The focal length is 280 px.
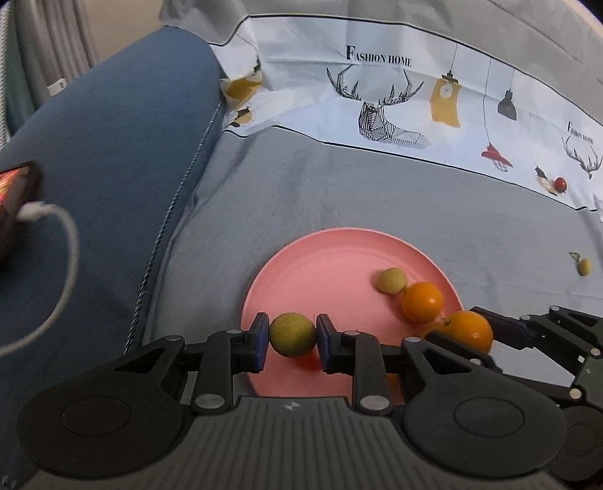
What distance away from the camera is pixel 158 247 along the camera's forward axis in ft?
0.761

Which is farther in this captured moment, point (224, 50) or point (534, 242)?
point (224, 50)

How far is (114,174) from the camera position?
6.73 inches

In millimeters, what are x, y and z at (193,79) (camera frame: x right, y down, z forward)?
(-127, -216, 287)

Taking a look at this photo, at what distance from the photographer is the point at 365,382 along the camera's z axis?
0.229 ft

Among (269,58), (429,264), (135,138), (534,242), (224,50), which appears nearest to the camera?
(135,138)

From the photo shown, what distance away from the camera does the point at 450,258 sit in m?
0.286

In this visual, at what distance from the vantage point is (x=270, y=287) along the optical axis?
23.6 centimetres

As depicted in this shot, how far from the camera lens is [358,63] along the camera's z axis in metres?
0.417

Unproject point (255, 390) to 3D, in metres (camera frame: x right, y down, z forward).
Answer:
(-0.027, 0.097, 0.178)

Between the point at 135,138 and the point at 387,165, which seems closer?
the point at 135,138

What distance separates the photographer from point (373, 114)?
0.417 meters

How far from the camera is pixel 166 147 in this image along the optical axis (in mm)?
239

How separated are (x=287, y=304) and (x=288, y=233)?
0.080 metres

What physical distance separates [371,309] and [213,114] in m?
0.331

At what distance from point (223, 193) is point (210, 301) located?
5.00 inches

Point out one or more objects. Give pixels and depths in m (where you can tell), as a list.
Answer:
- yellow-green round fruit (292, 334): 0.132 m
- printed white sheet (396, 94): 0.430 m
- pink plate (320, 264): 0.259 m
- blue cushion (113, 151): 0.173 m
- phone (15, 196)
- orange (469, 330): 0.151 m

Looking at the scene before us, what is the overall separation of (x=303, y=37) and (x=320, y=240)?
0.382 m
